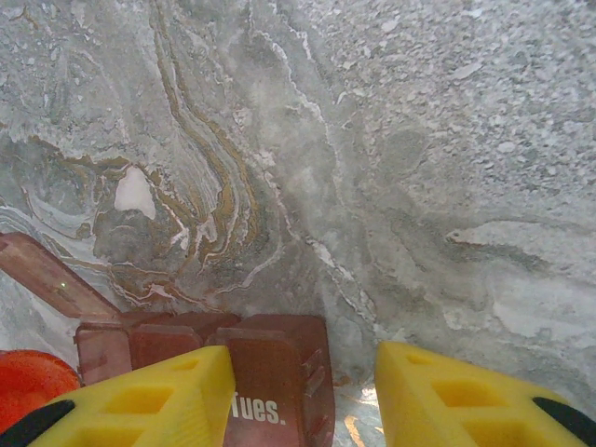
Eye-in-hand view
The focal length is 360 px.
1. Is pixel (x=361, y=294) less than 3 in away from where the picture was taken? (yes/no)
No
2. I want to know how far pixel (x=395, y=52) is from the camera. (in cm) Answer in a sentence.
In this image, the depth of pixel (x=395, y=52) is roughly 9.3 cm.
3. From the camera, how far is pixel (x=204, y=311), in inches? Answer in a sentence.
In camera coordinates, pixel (x=204, y=311) has a depth of 4.9 in.
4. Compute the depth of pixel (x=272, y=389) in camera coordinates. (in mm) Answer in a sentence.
Pixel (x=272, y=389) is at a depth of 90 mm.
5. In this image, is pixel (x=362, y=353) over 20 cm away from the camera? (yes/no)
No
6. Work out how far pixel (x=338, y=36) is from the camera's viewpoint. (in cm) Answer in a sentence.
Looking through the camera, pixel (x=338, y=36) is about 9.8 cm away.
